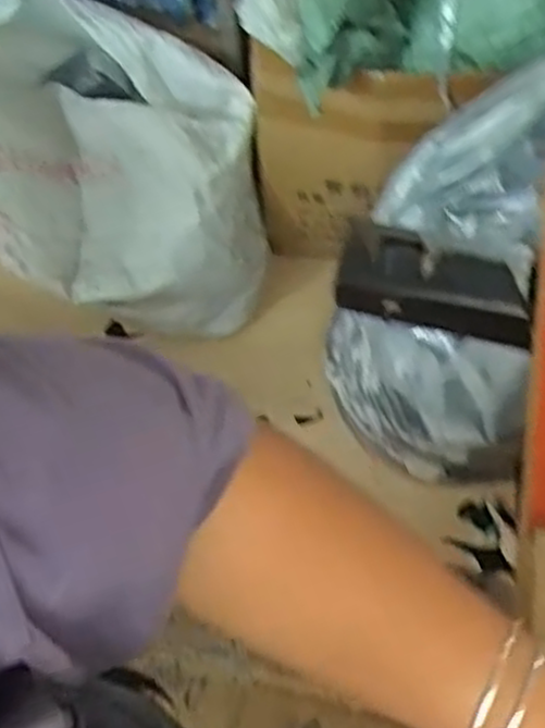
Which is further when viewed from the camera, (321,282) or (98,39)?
(321,282)

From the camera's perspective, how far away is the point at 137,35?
1431mm

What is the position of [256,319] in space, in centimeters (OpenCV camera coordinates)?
(-3.7, -10.5, 187.5)

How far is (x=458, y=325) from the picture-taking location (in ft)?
2.130

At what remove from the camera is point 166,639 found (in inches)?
52.12

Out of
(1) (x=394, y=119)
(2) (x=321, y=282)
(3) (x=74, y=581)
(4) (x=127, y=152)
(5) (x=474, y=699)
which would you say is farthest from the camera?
(2) (x=321, y=282)

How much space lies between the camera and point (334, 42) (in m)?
1.214

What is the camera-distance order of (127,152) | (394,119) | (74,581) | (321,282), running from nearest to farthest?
(74,581) → (394,119) → (127,152) → (321,282)

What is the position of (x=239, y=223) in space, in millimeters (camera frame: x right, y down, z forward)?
(-64, -278, 1601)

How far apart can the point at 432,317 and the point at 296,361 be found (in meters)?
1.226

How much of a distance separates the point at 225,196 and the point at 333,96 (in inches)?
14.51

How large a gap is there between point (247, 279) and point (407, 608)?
1.408 meters

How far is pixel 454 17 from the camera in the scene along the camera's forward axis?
1209 millimetres

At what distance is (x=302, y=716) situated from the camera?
128.9 cm

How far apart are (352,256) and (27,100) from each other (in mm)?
1097

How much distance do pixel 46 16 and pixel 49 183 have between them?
0.294 m

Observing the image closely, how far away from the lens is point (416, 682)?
0.338 meters

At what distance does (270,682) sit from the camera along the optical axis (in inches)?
52.14

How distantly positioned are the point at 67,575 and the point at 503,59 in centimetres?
116.9

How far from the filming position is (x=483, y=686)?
0.334m

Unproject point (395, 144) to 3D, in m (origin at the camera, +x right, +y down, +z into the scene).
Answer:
(0.218, -0.390, 1.425)

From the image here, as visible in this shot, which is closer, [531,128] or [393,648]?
[393,648]

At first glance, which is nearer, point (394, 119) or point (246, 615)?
point (246, 615)
